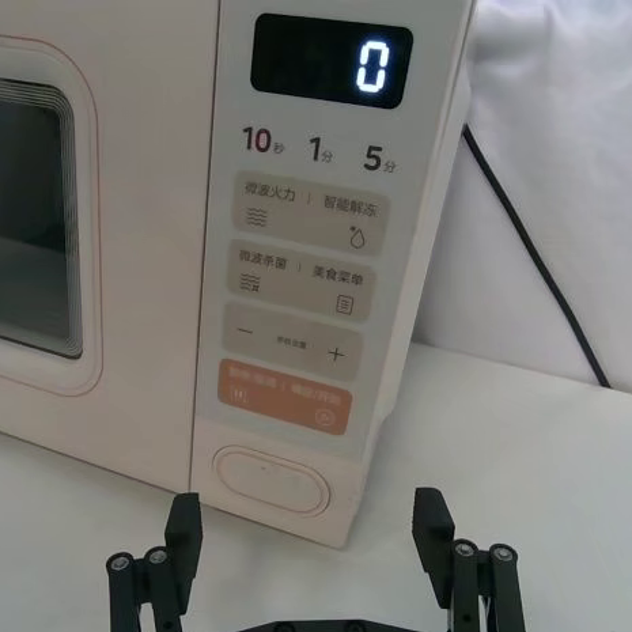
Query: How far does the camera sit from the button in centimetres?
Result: 24.8 centimetres.
